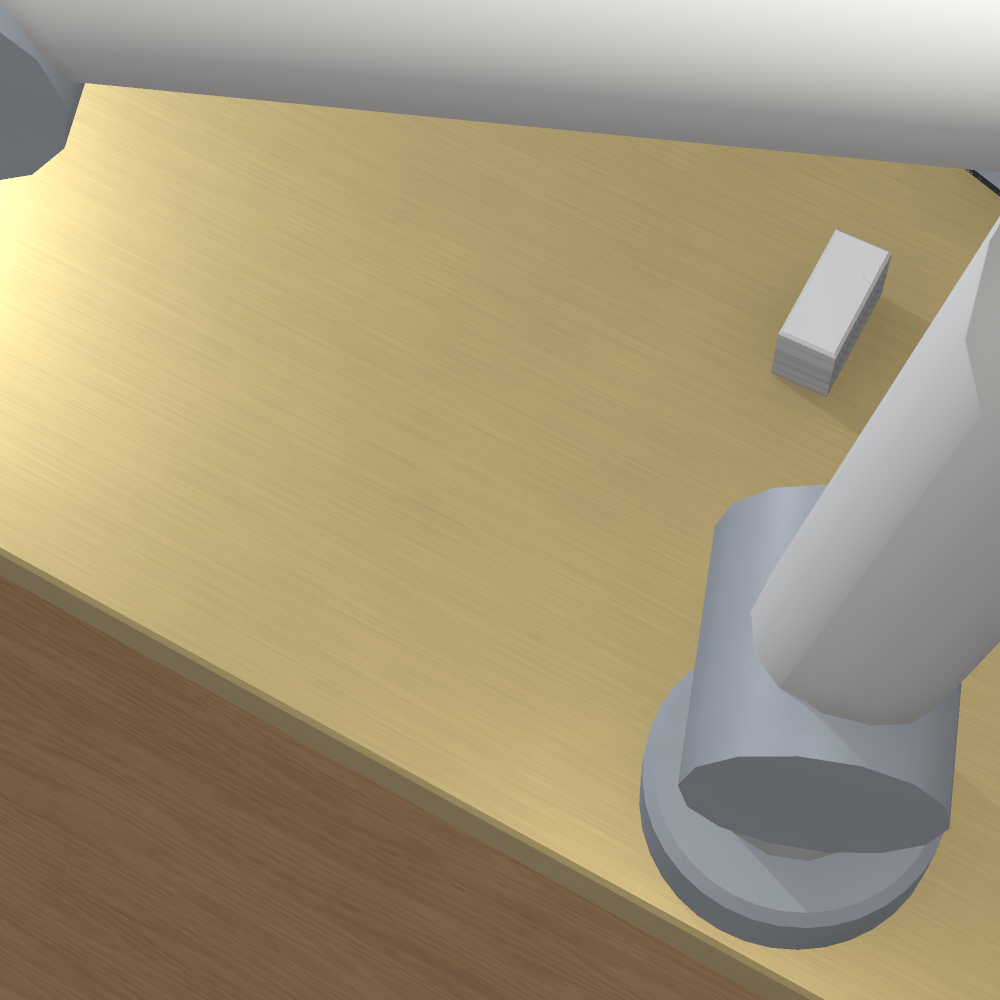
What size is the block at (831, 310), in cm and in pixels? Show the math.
Physical span ≈ 6.1 cm
Edge pixels: (793, 382), (867, 242)
Span in the image = √((867 - 793)² + (382 - 242)²) = 158 px
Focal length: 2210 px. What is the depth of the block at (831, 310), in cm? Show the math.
Depth = focal length × physical span / span in the image = 2210 × 6.1 / 158 = 85.3 cm
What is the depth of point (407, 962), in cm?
150.8
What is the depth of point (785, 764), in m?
0.626
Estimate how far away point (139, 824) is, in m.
1.555
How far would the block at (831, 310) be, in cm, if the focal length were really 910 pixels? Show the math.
Depth = focal length × physical span / span in the image = 910 × 6.1 / 158 = 35.1 cm
